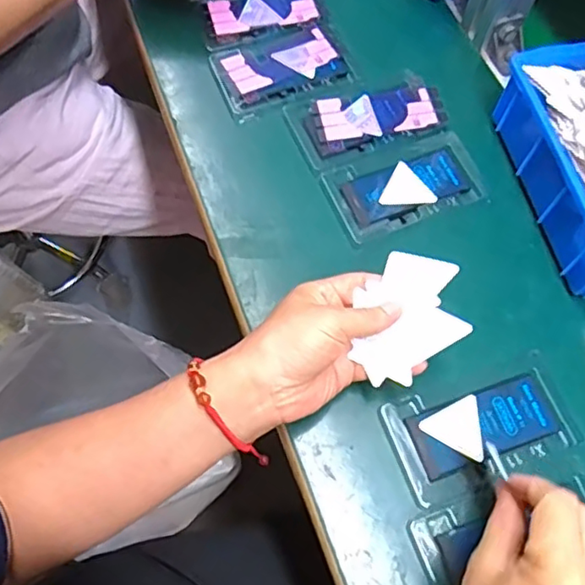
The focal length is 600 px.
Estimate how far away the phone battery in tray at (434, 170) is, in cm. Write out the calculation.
Edges: (335, 211), (471, 159)
Actual size: about 12.0 cm
Size in pixels = sqrt((471 - 335)^2 + (211 - 159)^2) = 146 px
Depth = focal length * actual size / size in pixels = 600 * 12.0 / 146 = 49.3 cm
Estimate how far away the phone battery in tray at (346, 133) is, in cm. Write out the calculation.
Edges: (295, 142), (440, 96)
Actual size: about 13.2 cm
Size in pixels = sqrt((440 - 295)^2 + (142 - 96)^2) = 152 px
Depth = focal length * actual size / size in pixels = 600 * 13.2 / 152 = 52.1 cm
